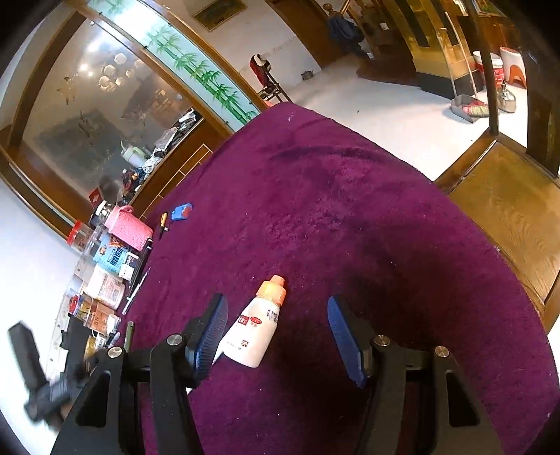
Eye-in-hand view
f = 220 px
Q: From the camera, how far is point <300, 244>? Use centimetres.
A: roughly 18.7 cm
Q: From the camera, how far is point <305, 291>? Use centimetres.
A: roughly 15.7 cm
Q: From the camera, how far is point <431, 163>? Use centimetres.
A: roughly 94.2 cm
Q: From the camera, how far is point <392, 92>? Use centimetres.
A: roughly 151.4 cm
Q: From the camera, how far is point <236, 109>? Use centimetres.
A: roughly 110.5 cm
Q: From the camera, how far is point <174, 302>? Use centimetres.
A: roughly 27.0 cm
